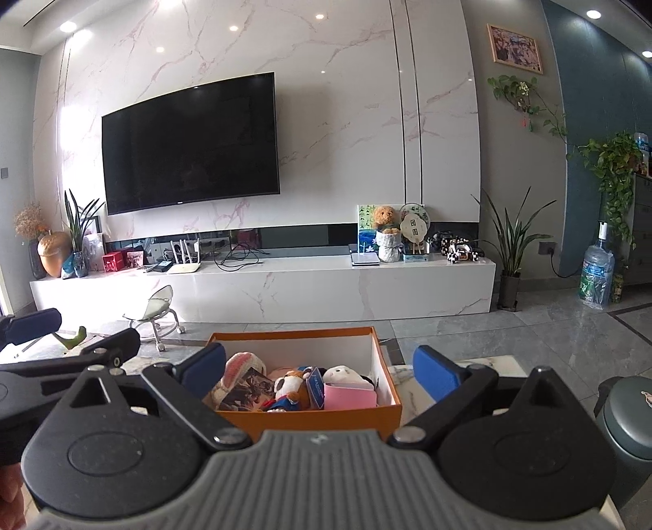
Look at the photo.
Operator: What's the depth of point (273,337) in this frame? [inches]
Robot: Maybe 20.9 in.
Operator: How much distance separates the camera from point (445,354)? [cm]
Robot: Roughly 127.6 cm from the viewpoint.
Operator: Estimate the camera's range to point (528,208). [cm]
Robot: I'd estimate 165.2 cm.
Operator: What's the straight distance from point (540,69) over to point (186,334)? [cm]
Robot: Somewhere around 286.0 cm.
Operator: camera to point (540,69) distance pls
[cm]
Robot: It's roughly 130.6 cm from the lens.
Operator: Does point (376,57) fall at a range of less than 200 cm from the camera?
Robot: Yes
